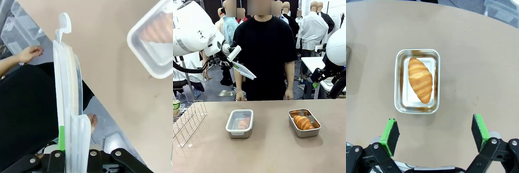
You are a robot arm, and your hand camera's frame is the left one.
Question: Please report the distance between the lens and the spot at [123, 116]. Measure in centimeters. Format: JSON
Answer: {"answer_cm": 51.1}

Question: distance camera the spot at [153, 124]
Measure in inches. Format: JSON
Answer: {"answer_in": 18.2}

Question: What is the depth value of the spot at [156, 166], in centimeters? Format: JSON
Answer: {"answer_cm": 51.3}

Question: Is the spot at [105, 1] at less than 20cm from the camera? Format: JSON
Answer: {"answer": false}

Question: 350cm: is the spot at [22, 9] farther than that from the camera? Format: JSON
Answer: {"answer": false}

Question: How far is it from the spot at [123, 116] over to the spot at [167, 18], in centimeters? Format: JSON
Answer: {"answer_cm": 32.6}

